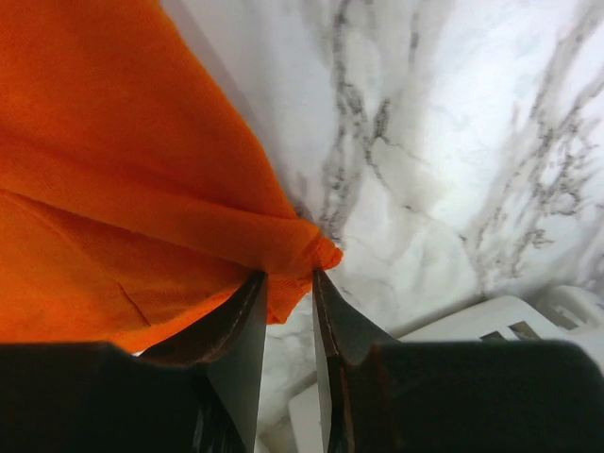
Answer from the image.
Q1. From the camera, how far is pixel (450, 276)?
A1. ~8.6 inches

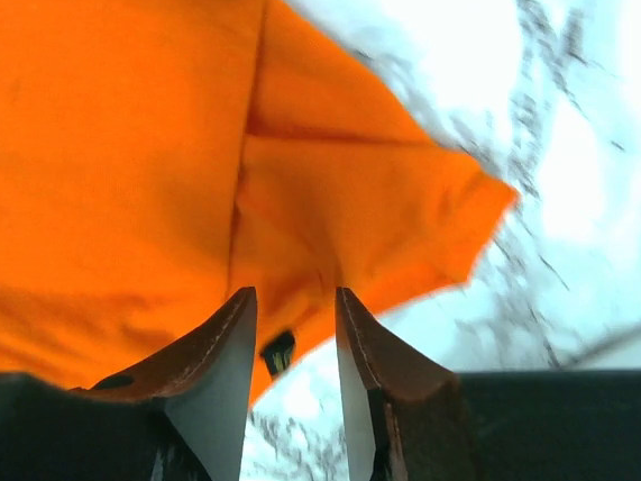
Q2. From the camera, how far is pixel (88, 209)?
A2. ~5.6 inches

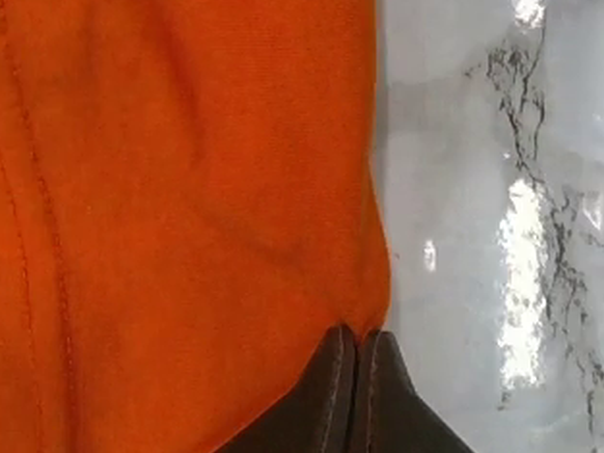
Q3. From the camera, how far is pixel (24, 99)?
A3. ~6.3 inches

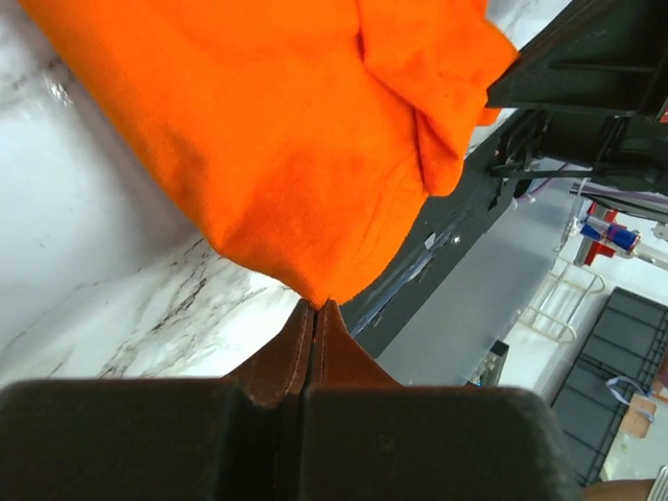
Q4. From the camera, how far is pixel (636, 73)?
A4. ~8.4 inches

